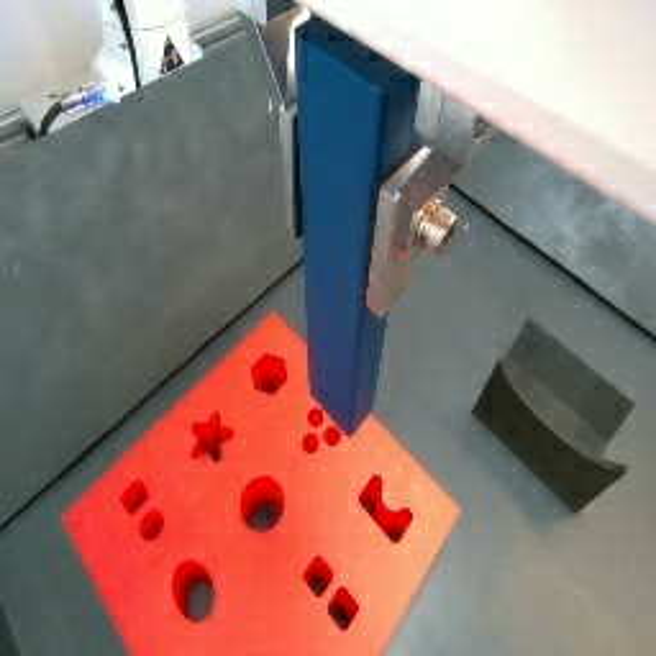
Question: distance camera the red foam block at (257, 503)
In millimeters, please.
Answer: 360

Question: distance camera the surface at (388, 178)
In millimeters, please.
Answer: 119

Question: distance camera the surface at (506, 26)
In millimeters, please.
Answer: 67

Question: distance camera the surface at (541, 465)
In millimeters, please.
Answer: 390

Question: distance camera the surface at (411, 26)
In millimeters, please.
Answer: 75

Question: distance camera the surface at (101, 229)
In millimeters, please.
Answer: 387

